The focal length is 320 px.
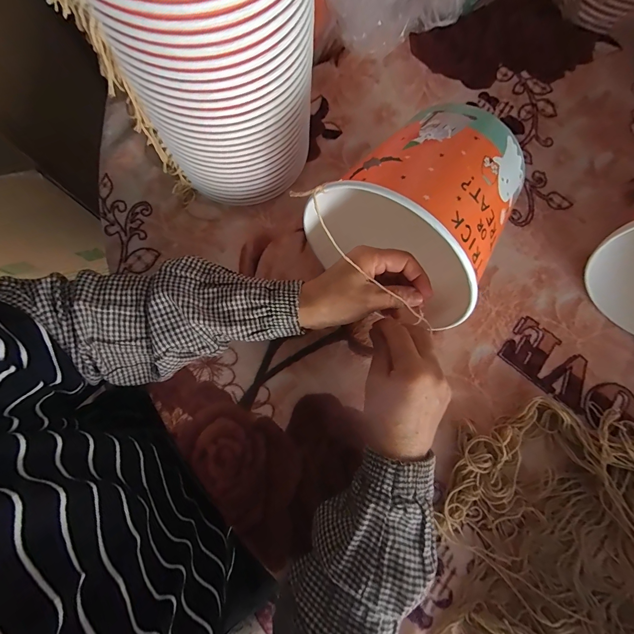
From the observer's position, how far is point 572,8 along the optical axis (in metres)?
0.429

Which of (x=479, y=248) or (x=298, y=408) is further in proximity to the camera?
(x=298, y=408)

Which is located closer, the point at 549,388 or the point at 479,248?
the point at 479,248

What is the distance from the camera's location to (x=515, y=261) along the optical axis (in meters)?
0.370

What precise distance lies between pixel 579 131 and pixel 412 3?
26.3 cm

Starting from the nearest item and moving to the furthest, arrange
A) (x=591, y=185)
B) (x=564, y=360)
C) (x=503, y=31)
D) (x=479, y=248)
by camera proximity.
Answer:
(x=479, y=248) → (x=564, y=360) → (x=591, y=185) → (x=503, y=31)

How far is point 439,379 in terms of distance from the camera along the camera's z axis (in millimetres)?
249

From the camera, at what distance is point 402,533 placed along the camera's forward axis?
9.66 inches

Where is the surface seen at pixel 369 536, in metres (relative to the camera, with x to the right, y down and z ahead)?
(0.040, 0.167, 0.243)

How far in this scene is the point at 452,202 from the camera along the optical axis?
21.4cm

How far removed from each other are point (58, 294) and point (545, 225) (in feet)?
1.679

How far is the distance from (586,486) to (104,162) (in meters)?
0.623

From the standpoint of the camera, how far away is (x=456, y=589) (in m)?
0.303

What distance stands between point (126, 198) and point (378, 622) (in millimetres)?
471

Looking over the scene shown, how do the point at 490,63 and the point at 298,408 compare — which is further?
the point at 490,63

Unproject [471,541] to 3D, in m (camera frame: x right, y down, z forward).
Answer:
(0.150, 0.217, 0.308)

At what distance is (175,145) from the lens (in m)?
0.308

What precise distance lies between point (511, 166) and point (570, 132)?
25.6 cm

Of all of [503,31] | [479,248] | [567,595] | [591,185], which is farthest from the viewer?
[503,31]

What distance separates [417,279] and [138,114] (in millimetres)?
272

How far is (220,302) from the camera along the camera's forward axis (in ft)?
0.930

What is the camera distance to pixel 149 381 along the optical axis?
323mm

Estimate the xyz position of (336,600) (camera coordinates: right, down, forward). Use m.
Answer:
(0.016, 0.223, 0.251)
